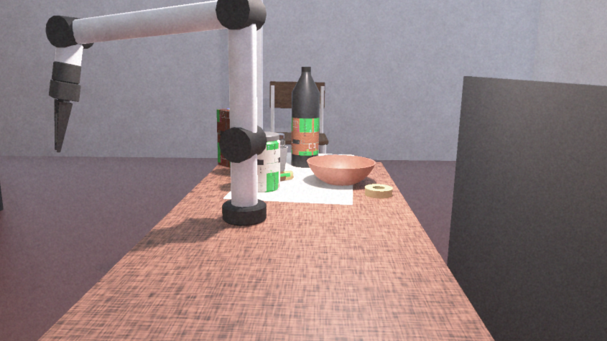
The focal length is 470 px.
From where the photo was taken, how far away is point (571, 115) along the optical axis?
863mm

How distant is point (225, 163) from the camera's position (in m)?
1.47

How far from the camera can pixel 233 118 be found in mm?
908

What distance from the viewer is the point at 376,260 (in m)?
0.78

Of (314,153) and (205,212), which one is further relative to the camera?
(314,153)

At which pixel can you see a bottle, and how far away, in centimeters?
(304, 120), 143.0 centimeters

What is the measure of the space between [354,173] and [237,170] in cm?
38.1

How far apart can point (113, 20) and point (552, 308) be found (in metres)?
1.07

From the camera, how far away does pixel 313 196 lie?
45.21 inches

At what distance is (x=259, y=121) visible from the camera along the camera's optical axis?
103.57 inches

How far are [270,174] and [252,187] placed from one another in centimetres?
22.6

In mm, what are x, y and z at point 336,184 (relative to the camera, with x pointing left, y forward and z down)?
(-89, 1249, 39)

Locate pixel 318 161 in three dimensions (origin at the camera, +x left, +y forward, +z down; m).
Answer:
(-0.044, 1.344, -0.025)

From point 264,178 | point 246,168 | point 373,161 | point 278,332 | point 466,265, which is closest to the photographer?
point 278,332

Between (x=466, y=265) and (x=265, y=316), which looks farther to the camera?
(x=466, y=265)

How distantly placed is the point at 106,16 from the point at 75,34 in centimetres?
9.0

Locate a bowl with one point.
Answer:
(338, 174)

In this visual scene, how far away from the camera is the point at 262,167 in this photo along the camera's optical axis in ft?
3.79

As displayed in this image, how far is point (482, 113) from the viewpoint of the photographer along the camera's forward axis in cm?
133.5
